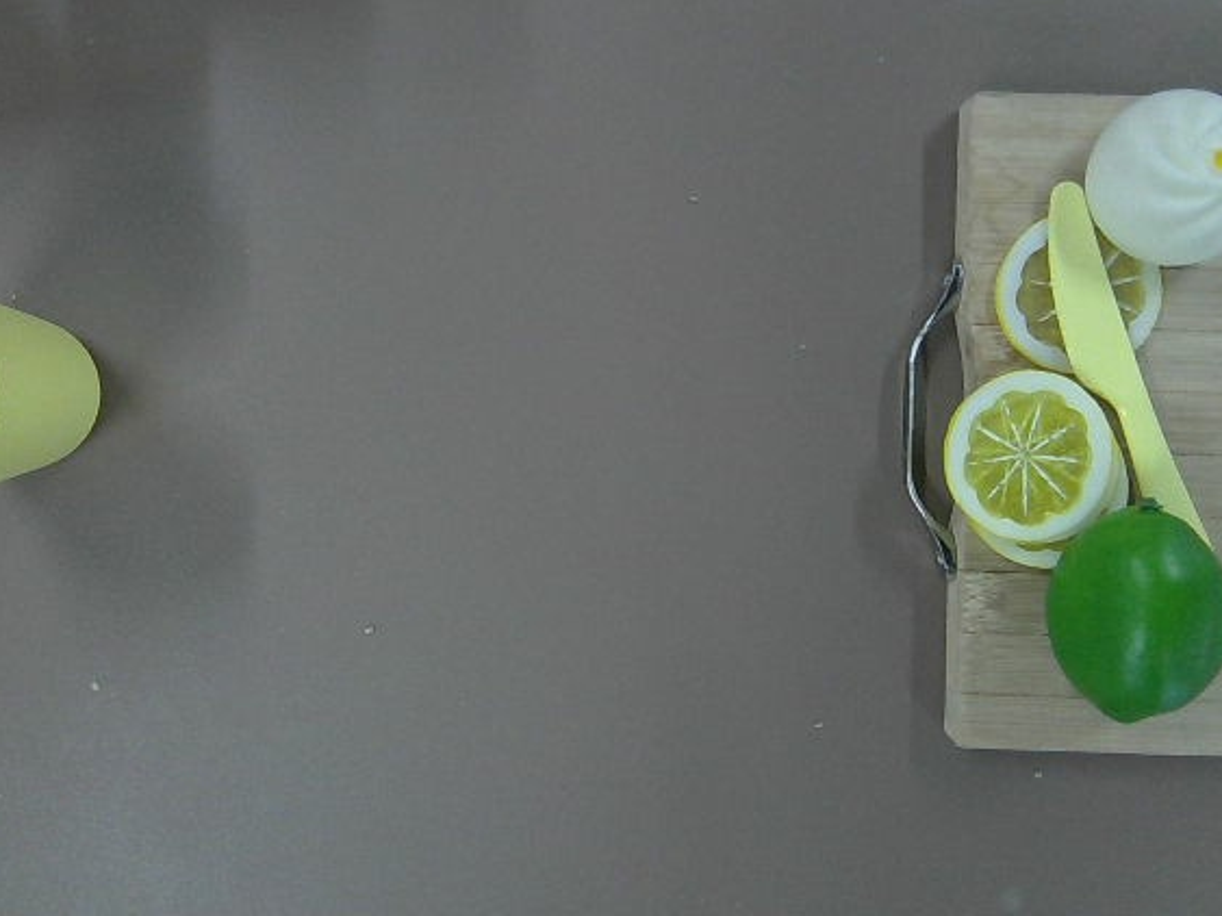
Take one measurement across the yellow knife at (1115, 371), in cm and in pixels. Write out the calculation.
True size ≈ 2.0 cm
Edges: (1083, 383), (1138, 363)
Size in pixels = √((1138 − 1083)² + (383 − 363)²) = 59 px
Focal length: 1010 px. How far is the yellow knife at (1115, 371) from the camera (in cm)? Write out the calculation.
Depth = focal length × true size / size in pixels = 1010 × 2.0 / 59 = 34.2 cm
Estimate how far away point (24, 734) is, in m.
0.389
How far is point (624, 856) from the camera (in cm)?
38.3
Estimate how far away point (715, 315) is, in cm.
38.3
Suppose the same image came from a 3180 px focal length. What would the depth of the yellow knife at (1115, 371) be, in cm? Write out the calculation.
Depth = focal length × true size / size in pixels = 3180 × 2.0 / 59 = 107.8 cm
